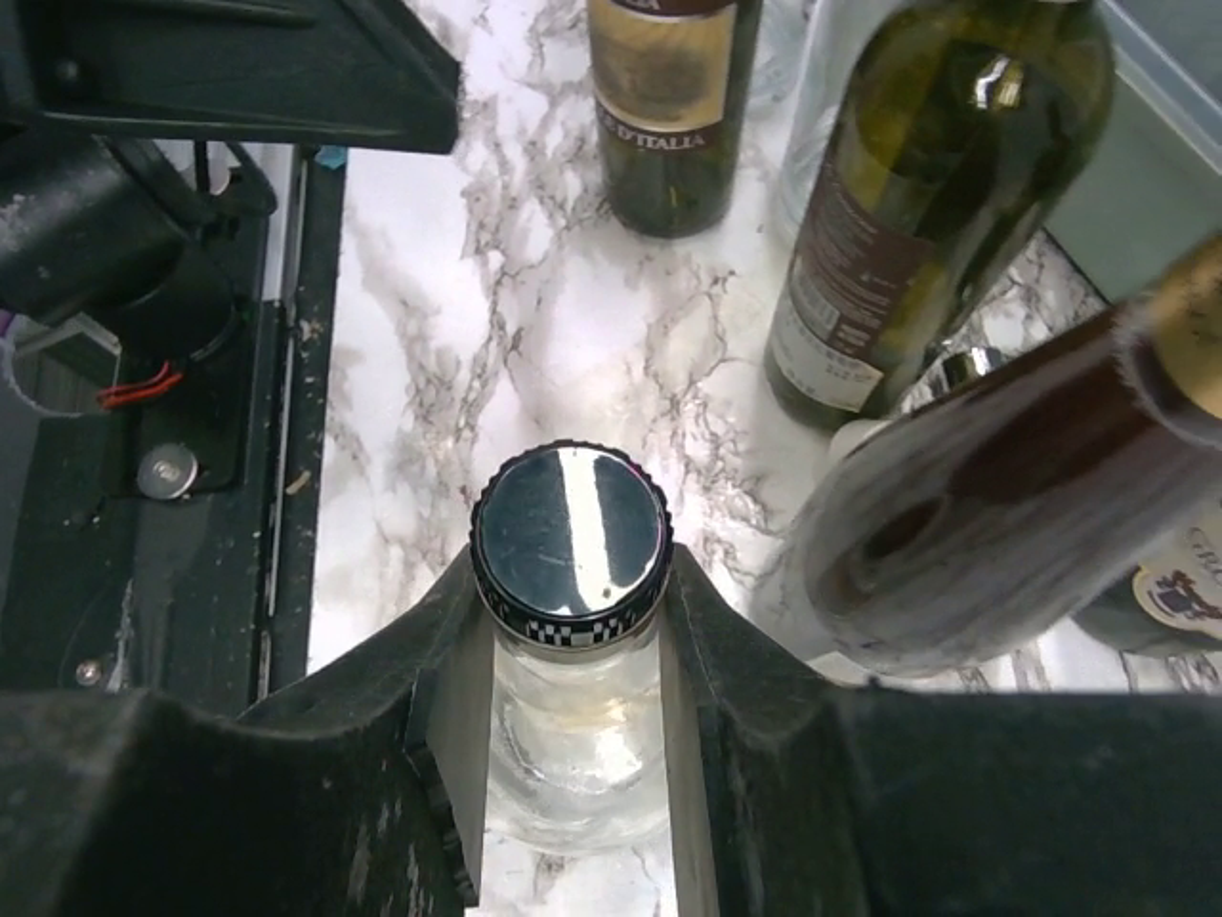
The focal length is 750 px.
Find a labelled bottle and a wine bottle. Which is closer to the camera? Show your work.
Labelled bottle: at (569, 524), depth ≈ 12.1 cm
Wine bottle: at (982, 516), depth ≈ 14.7 cm
Comparison: 12.1 < 14.7
Answer: labelled bottle
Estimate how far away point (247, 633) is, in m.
0.357
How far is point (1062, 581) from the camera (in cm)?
14.7
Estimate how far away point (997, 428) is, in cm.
14.0
